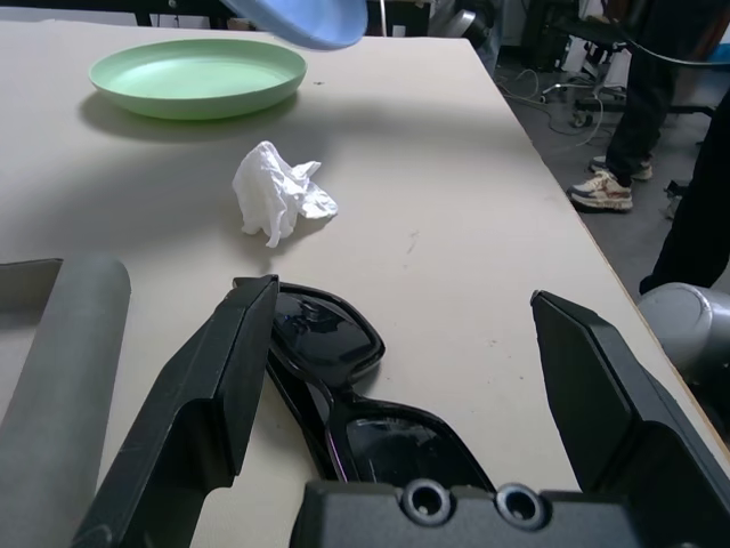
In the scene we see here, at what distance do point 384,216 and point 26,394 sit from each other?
0.666 ft

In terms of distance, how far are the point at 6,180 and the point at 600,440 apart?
1.222 ft

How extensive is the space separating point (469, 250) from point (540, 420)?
0.111 metres

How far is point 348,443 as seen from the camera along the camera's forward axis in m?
0.139

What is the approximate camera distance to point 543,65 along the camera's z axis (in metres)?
2.921

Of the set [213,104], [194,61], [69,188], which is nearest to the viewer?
[69,188]

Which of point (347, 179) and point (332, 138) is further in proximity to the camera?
point (332, 138)

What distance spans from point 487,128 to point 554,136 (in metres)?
2.142

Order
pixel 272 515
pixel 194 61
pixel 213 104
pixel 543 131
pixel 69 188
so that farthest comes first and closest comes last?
pixel 543 131, pixel 194 61, pixel 213 104, pixel 69 188, pixel 272 515

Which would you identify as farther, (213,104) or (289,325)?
(213,104)

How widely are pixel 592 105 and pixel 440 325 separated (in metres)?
2.703

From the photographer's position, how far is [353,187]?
1.025ft

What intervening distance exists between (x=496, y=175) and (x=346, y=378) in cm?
22.7

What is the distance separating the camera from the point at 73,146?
1.132 ft

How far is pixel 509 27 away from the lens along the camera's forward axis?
2.971m

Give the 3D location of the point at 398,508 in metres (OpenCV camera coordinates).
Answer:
(0.005, 0.030, 0.058)

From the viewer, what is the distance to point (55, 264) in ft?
0.639

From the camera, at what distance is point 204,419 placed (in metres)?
0.081

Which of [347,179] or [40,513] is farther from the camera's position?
[347,179]

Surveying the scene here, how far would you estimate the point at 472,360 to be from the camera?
0.655 ft

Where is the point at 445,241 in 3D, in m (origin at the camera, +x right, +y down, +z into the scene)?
(0.049, -0.021, 0.268)

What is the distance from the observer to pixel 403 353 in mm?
201

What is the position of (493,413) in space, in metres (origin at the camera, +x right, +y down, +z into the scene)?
(0.052, 0.055, 0.179)
